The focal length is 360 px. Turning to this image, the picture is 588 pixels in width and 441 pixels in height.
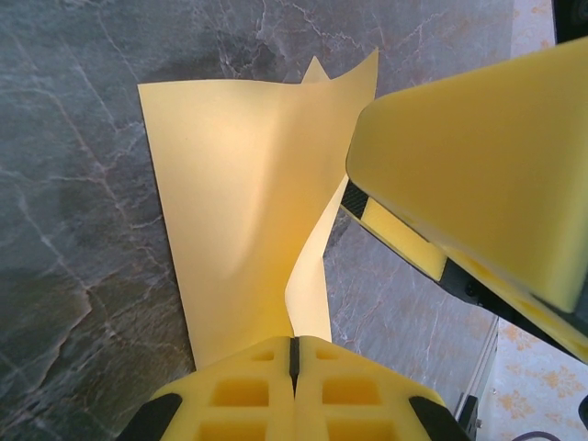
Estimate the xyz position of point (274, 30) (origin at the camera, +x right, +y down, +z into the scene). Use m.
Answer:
(-0.005, -0.057, 0.107)

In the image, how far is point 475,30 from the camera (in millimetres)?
304

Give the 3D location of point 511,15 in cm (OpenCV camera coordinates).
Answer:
(27.5, -25.6, 44.4)

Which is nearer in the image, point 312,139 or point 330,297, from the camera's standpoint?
point 312,139

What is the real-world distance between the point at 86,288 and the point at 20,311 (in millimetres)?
11

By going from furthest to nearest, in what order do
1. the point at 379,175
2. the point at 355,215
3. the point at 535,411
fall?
the point at 535,411, the point at 355,215, the point at 379,175

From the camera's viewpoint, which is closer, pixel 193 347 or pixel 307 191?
pixel 193 347

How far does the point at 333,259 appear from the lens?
5.79 inches

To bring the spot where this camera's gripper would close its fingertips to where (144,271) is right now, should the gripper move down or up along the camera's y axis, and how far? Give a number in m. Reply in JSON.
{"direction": "up", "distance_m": 0.023}

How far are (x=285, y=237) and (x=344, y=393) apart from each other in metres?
0.057

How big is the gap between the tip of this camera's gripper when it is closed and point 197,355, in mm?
25

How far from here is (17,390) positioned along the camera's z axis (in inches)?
2.49

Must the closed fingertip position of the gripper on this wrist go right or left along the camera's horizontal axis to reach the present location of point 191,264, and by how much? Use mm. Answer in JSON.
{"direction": "left", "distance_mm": 26}

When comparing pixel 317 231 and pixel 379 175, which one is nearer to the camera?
pixel 379 175

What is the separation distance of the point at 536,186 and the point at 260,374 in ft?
0.186

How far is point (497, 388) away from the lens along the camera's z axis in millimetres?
648

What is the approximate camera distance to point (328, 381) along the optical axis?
2.76 inches

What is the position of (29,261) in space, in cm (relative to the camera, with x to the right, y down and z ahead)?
(-4.6, 0.7, 6.3)

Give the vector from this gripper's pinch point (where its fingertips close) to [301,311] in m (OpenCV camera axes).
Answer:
(0.003, -0.002, 0.038)

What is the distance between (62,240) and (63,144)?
0.058 ft

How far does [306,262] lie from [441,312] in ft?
0.698

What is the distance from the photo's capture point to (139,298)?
8.0 cm

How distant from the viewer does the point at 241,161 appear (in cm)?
10.0

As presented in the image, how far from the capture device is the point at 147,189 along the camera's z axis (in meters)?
0.079

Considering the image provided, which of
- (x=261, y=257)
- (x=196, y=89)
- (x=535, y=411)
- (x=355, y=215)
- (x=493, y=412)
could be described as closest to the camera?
(x=196, y=89)

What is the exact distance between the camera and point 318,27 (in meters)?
0.124
